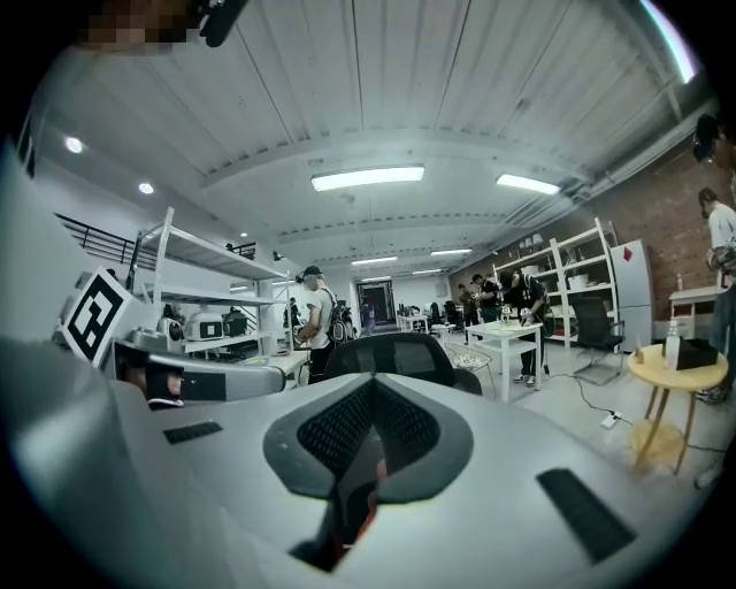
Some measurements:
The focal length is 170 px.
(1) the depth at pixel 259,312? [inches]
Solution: 103.4 inches
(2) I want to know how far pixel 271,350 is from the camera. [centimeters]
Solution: 262.1 centimeters
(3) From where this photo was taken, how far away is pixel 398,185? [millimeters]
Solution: 2332 millimeters
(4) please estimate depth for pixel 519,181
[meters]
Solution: 1.591 meters
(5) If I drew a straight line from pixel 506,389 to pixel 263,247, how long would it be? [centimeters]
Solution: 413.4 centimeters
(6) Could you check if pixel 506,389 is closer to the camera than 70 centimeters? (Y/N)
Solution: N
